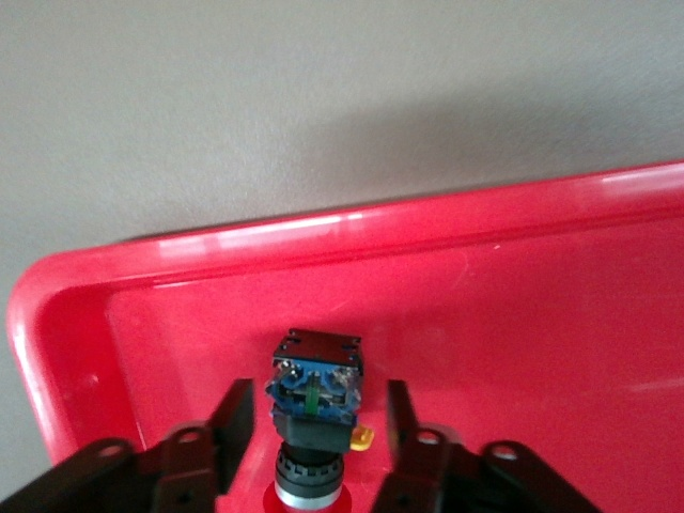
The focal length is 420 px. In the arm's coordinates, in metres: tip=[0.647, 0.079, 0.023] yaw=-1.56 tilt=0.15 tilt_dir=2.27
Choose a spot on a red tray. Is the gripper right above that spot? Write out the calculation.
Red tray: pixel (524, 305)
Where the gripper would land: (319, 417)
Offset right in the image ≈ 0.082 m
Offset up in the image ≈ 0.041 m
Image right, in the arm's axes = (cos(yaw), sin(yaw)) = (cos(-1.56), sin(-1.56)) = (0.011, -1.000)
Image up, in the arm's axes = (-sin(yaw), cos(yaw)) = (1.000, 0.011)
Move = offset right × image right + offset up × image up = 0.082 × (0.011, -1.000) + 0.041 × (1.000, 0.011) = (0.042, -0.082) m
Target = tip + move = (0.647, 0.079) + (0.042, -0.082) = (0.689, -0.003) m
Length of the move = √(0.042² + (-0.082)²) = 0.092 m
Lined up (within 0.02 m)? 0.092 ≥ 0.02, so no
